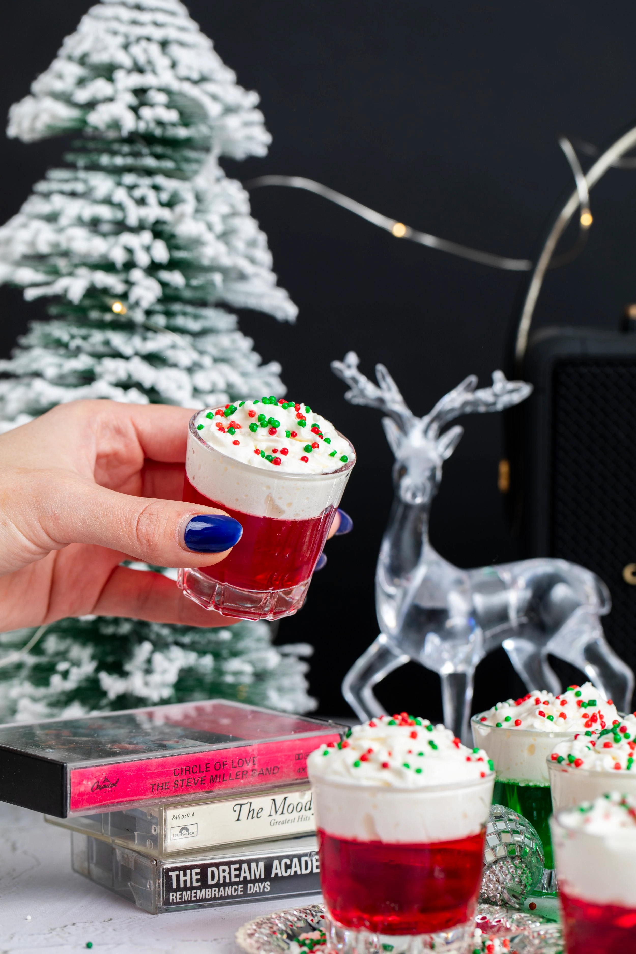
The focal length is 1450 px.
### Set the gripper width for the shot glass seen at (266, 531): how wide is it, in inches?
2.0

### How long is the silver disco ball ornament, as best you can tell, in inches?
1.2

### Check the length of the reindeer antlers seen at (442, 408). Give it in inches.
3.5

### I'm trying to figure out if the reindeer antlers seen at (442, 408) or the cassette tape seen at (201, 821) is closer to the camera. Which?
cassette tape

